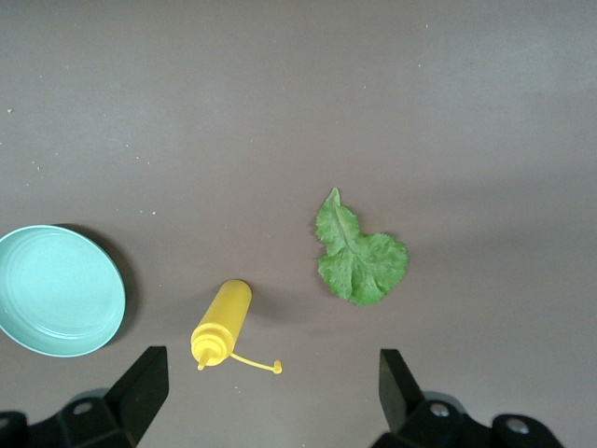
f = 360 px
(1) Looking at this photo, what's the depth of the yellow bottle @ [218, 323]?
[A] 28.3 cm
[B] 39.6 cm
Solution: B
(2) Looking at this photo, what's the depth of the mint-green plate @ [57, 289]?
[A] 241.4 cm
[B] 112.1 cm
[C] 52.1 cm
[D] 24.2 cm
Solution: C
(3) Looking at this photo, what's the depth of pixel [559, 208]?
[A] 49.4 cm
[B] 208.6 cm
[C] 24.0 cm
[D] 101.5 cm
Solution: A
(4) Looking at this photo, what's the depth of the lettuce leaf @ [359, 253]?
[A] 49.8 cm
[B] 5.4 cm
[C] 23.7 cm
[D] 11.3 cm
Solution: A
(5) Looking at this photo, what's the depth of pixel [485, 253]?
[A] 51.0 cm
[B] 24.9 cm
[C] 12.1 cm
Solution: A
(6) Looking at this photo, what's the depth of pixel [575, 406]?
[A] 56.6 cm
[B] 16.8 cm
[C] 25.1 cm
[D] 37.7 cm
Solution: A
